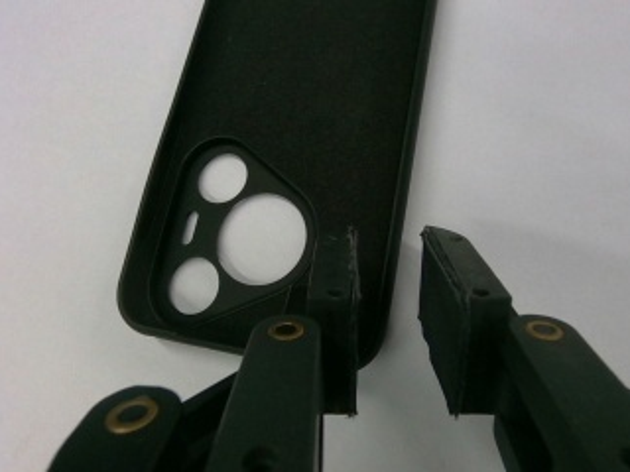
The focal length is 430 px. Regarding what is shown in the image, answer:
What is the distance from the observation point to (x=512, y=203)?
119 mm

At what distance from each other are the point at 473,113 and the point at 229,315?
9.7 centimetres

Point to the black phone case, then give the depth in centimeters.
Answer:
(278,168), 14.0 centimeters

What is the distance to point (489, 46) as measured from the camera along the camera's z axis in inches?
5.19

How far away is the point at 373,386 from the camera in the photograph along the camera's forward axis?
0.118 meters

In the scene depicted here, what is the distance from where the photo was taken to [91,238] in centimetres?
15.4

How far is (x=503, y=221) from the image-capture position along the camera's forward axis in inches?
4.66

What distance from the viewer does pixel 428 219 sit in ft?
0.408

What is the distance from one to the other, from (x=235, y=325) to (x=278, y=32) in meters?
0.102

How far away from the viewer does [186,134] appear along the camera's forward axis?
15.2 cm

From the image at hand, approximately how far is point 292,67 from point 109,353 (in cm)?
11.2

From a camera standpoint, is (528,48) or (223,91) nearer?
(528,48)

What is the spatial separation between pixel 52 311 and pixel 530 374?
15.1 cm

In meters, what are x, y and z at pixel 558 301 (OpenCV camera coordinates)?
(0.066, 0.018, 0.110)

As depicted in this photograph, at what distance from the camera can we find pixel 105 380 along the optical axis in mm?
140

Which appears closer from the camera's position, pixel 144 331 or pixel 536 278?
pixel 536 278

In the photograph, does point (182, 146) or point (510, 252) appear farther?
point (182, 146)

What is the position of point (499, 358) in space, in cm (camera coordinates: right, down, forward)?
(3.2, 2.1, 7.1)
